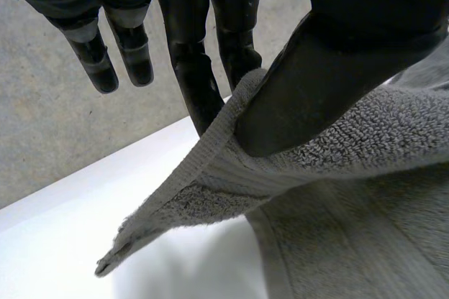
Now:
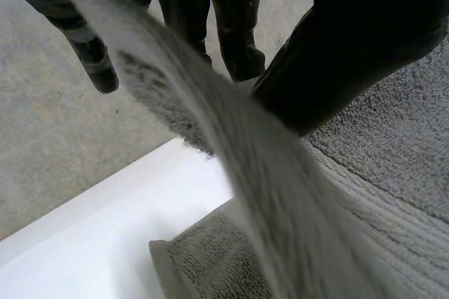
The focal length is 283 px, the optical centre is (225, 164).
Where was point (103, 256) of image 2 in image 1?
[57, 244]
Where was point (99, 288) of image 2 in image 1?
[48, 271]
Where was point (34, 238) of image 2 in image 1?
[7, 221]
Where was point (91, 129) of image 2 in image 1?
[66, 126]
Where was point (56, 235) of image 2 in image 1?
[25, 221]
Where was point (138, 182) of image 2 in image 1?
[101, 180]
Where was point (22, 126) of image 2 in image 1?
[2, 121]
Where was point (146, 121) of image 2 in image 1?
[117, 121]
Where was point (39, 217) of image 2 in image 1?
[15, 201]
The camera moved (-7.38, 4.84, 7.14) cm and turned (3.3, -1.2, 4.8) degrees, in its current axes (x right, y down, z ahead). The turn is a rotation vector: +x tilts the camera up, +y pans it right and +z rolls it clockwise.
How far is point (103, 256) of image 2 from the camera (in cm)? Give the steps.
Match in image 1: (57, 244)
Lens distortion: small
Without the rotation = (57, 244) rotated by (-3.3, 1.2, -4.8) degrees = (70, 275)
Parallax in x = 70 - 103 = -33 px
Pixels from centre = 70 - 225 = -155 px
Depth = (focal length * move right - pixels from centre * move ahead) / parallax = (283 * (-7.38) - (-155) * 7.14) / (-33) = (-2088.54 - (-1106.7)) / (-33) = -981.84 / (-33) = 29.8 cm
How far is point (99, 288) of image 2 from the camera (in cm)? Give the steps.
Match in image 1: (48, 271)
Lens distortion: small
Without the rotation = (48, 271) rotated by (-3.3, 1.2, -4.8) degrees = (62, 303)
Parallax in x = 62 - 99 = -37 px
Pixels from centre = 62 - 225 = -163 px
Depth = (focal length * move right - pixels from centre * move ahead) / parallax = (283 * (-7.38) - (-163) * 7.14) / (-37) = (-2088.54 - (-1163.82)) / (-37) = -924.72 / (-37) = 25.0 cm
